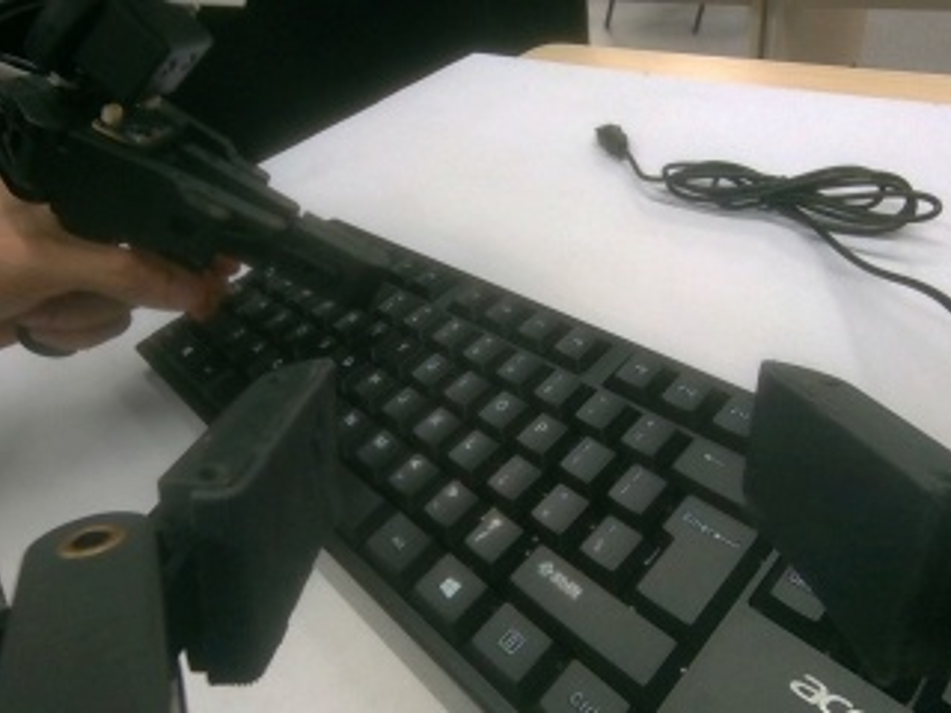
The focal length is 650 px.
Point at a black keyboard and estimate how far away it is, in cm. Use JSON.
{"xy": [548, 542], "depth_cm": 19.0}
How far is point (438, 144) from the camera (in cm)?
47.1
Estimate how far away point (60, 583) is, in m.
0.058
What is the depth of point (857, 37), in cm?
188.9
